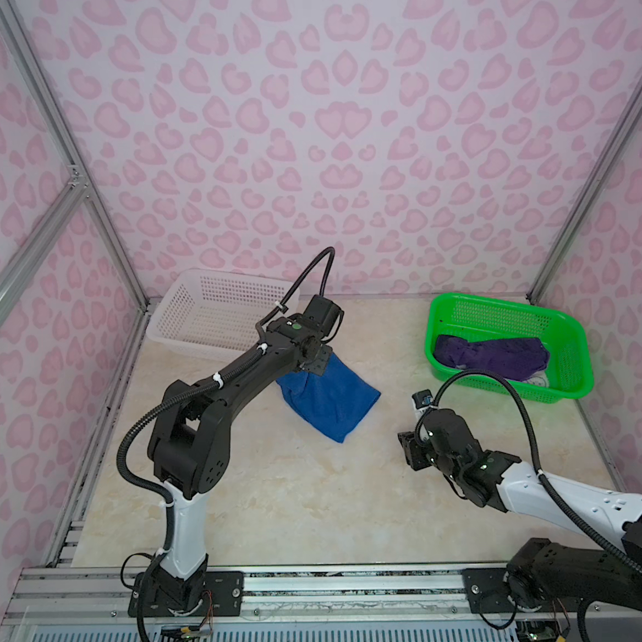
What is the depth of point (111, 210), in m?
1.04
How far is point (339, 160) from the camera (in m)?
0.95
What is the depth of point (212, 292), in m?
1.19
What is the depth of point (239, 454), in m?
0.93
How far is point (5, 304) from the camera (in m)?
0.70
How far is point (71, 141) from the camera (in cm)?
88.2
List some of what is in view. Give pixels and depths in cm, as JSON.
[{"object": "left diagonal aluminium strut", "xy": [66, 199], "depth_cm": 88.1}]
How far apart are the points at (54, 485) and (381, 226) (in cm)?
97.1
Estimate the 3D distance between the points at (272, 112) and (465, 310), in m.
0.69
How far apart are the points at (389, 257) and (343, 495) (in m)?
0.65
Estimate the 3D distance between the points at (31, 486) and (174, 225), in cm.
66.9
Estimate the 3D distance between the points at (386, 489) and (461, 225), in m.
0.69
